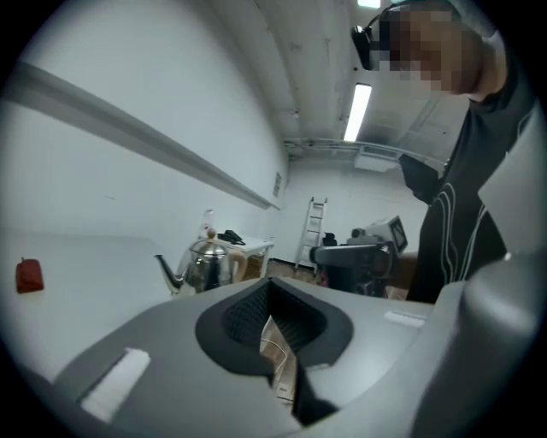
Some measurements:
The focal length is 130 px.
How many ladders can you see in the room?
One ladder

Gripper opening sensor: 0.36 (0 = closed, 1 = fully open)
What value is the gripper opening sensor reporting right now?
0.36

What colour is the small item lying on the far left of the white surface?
Red

Measured from the camera, is the spot at pixel (270, 180) farther than the spot at pixel (279, 197)? Return JSON.
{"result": false}

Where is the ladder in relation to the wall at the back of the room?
The ladder is standing in front of the back wall.

